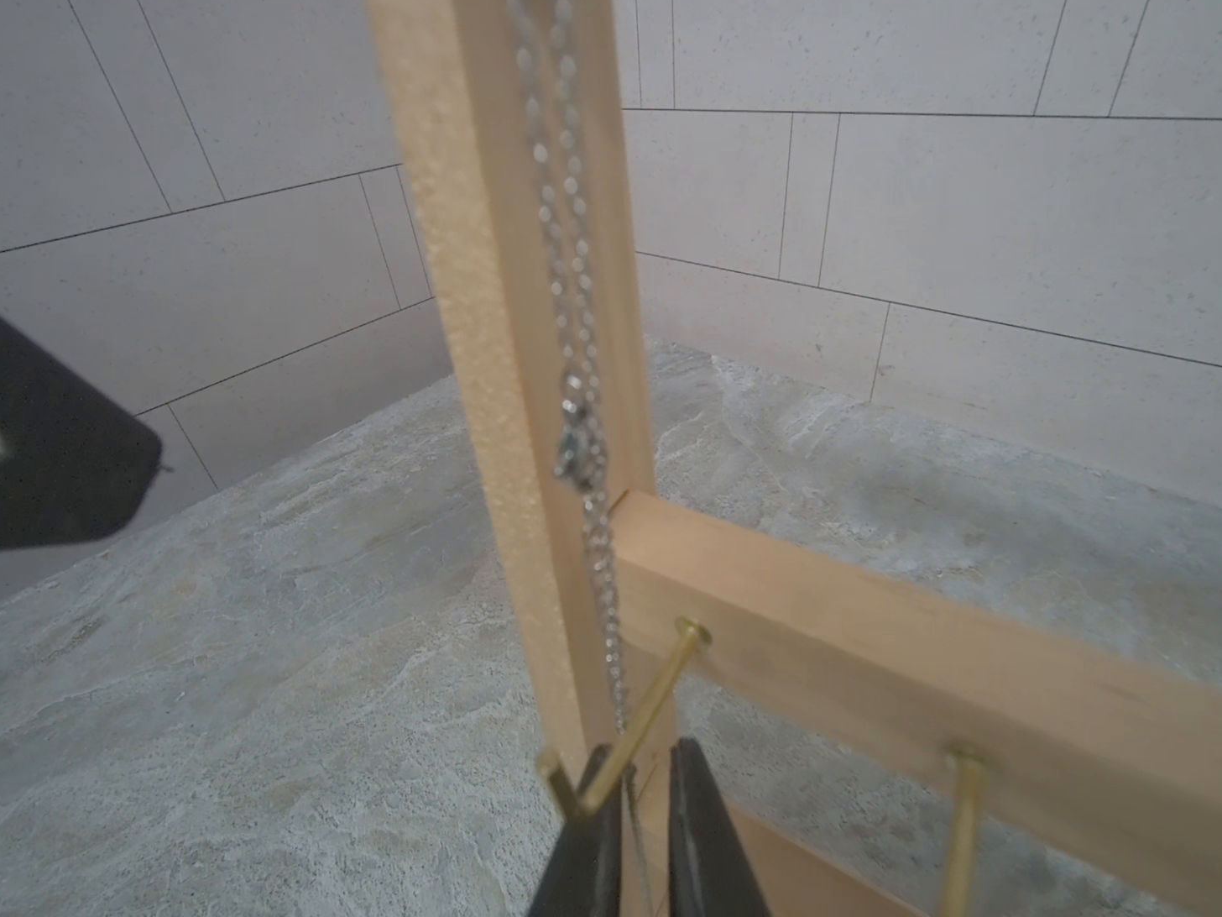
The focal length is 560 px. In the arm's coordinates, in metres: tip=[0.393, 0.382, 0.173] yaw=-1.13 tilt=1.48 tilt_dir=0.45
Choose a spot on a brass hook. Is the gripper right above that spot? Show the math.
Brass hook: pixel (647, 707)
Where the gripper would land: (645, 766)
Gap right in the picture ≈ 0.001 m
Gap up in the picture ≈ 0.000 m
Picture right, in the arm's axes = (cos(yaw), sin(yaw)) = (cos(-1.13), sin(-1.13)) = (0.427, -0.904)
Picture up, in the arm's axes = (-sin(yaw), cos(yaw)) = (0.904, 0.427)
Move = gap right * picture right + gap up * picture up = 0.001 * (0.427, -0.904) + 0.000 * (0.904, 0.427) = (0.000, -0.001) m
Goal = tip + move = (0.393, 0.382) + (0.000, -0.001) = (0.393, 0.381) m
Length of the move = sqrt(0.000^2 + (-0.001)^2) = 0.001 m
Lined up (within 0.02 m)? 0.001 < 0.02, so yes
